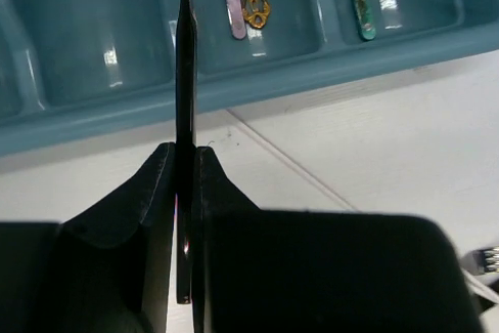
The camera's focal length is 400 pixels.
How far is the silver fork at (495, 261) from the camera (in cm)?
36.8
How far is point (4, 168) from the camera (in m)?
0.36
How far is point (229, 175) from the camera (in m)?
0.37
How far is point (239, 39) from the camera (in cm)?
36.0
